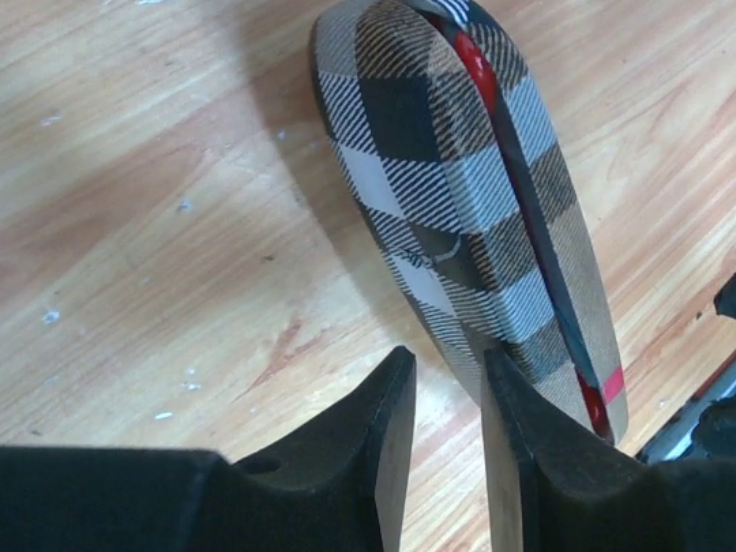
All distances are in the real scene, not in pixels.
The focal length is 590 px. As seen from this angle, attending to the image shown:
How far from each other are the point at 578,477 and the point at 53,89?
0.414ft

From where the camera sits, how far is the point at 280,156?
15.8cm

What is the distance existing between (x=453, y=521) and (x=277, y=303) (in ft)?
0.460

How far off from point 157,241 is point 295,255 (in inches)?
1.42

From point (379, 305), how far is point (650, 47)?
140 millimetres

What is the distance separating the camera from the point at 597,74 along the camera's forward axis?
20.0 cm

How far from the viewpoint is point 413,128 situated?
0.377 ft

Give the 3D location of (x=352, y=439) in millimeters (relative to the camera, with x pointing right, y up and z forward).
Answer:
(-2, -24, 85)

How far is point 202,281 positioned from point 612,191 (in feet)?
0.520

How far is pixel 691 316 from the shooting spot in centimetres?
29.0

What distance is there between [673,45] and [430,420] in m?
0.172

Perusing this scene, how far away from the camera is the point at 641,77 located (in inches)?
8.29

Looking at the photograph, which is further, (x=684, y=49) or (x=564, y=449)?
(x=684, y=49)

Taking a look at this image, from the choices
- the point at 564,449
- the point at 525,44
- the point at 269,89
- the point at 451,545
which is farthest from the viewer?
the point at 451,545

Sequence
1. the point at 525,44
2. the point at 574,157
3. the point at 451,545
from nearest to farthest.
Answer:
the point at 525,44
the point at 574,157
the point at 451,545

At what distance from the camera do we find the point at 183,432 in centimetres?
17.4

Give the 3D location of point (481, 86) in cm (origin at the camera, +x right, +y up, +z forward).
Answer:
(2.1, 3.5, 10.8)

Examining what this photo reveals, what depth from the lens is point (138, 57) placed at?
13.5cm

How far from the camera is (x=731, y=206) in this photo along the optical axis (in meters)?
0.272

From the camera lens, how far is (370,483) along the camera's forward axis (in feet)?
0.247

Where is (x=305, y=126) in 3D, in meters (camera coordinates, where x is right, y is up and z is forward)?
(-0.016, 0.039, 0.158)

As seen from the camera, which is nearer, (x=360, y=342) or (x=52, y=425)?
(x=52, y=425)

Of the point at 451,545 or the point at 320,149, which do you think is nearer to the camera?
the point at 320,149
